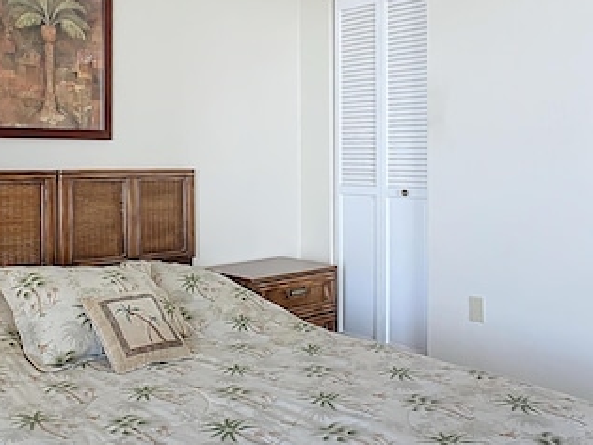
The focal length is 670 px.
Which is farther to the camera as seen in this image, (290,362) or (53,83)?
(53,83)

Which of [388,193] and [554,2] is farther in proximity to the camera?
[388,193]

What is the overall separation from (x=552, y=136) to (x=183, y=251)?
6.15 feet

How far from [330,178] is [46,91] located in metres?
1.85

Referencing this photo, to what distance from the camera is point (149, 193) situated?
11.1ft

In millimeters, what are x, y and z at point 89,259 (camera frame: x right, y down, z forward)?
(-999, 179, 3125)

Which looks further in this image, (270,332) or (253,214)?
(253,214)

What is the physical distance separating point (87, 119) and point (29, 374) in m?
1.47

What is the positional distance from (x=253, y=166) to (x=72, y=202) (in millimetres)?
1269

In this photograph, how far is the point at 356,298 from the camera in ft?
13.6

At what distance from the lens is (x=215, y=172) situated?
3.78 meters

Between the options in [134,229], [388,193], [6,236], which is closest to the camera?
[6,236]

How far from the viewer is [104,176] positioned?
3.18m

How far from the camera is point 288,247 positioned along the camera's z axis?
14.0ft

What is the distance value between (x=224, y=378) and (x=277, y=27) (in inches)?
102

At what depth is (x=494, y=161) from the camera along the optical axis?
347 cm

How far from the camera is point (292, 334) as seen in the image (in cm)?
270

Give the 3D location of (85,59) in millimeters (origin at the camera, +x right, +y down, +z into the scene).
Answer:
(-1018, -788, 3076)

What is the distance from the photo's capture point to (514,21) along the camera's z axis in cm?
336

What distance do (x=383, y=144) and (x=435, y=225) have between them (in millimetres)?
579

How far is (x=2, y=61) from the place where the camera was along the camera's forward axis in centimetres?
278

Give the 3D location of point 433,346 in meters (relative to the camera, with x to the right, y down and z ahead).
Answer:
(0.70, 0.64, 3.76)

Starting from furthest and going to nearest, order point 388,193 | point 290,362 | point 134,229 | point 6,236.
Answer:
point 388,193 > point 134,229 > point 6,236 > point 290,362
